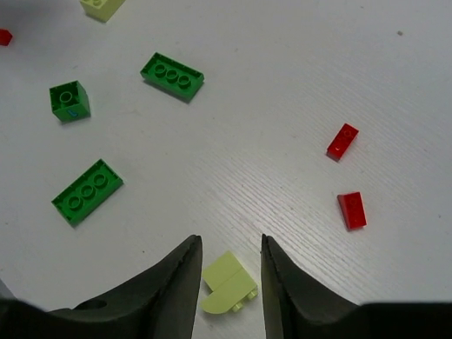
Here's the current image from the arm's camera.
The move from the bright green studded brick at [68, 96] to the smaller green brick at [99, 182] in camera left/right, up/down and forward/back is 4.4 cm to the right, 9.4 cm down and 2.3 cm back.
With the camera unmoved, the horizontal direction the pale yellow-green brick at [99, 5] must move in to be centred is right.
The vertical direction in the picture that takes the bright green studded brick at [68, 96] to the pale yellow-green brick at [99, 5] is up.
